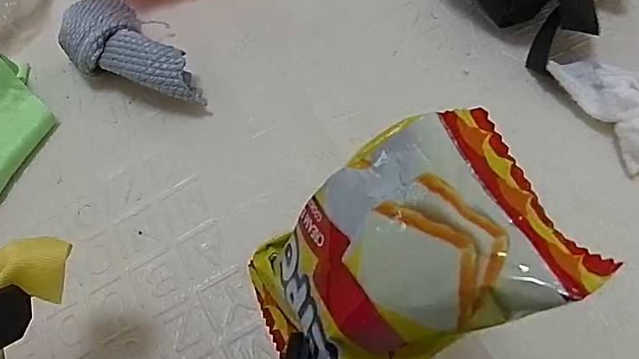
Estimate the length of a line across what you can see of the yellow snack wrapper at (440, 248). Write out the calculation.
Actual size ≈ 5.0 cm
Endpoints: (310, 349), (527, 181)
Apparent size = √((527 − 310)² + (349 − 181)²) = 274 px
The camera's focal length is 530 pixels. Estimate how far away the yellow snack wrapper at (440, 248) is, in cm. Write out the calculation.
Distance from the camera = focal length × actual size ÷ apparent size = 530 × 5.0 ÷ 274 = 9.7 cm
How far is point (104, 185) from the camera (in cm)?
23.8
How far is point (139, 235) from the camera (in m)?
0.224
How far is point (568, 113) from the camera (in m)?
0.243
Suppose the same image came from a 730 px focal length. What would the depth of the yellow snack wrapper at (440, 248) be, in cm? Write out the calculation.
Distance from the camera = focal length × actual size ÷ apparent size = 730 × 5.0 ÷ 274 = 13.3 cm
